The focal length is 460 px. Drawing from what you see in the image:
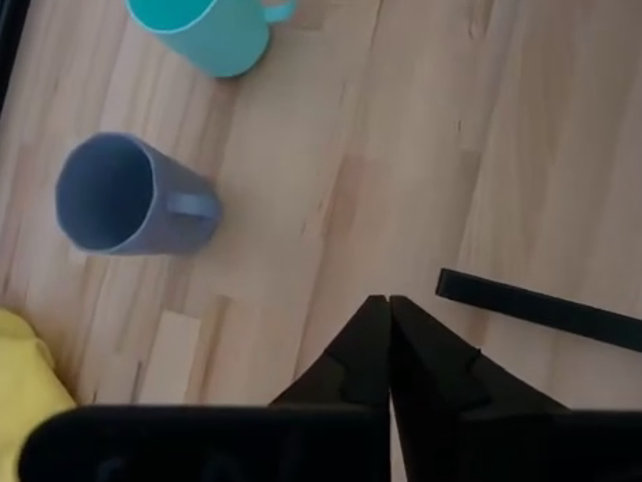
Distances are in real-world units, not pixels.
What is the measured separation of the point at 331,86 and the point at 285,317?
0.20 m

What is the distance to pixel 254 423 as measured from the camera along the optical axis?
35 millimetres

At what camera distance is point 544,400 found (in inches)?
2.31

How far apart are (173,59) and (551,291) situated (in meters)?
0.39

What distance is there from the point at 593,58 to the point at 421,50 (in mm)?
131

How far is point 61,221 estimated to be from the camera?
33.7cm

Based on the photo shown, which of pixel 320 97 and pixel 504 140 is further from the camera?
pixel 320 97

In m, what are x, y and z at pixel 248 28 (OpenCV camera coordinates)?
(-0.058, -0.170, 0.369)

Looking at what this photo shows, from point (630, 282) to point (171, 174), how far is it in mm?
319

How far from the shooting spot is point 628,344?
27.5 cm

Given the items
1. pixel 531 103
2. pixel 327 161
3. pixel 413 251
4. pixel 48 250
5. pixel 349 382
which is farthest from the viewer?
pixel 48 250

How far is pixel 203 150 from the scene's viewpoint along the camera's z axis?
0.42 meters

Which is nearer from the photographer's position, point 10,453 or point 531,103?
point 531,103

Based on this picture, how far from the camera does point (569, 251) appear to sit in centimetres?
28.8

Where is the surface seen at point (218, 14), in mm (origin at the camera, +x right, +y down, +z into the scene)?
(-73, -164, 334)

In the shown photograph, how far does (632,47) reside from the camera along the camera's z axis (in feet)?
0.95

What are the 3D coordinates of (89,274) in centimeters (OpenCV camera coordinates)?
(-22.1, 3.2, 44.8)

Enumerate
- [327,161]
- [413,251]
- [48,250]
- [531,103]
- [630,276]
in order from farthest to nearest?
[48,250]
[327,161]
[413,251]
[531,103]
[630,276]

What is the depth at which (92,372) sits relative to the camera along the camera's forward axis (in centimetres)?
43.5

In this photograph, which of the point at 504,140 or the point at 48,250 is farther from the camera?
the point at 48,250

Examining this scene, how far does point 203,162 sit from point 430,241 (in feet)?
0.71

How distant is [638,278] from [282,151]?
284mm

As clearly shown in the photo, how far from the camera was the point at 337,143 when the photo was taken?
1.264 feet
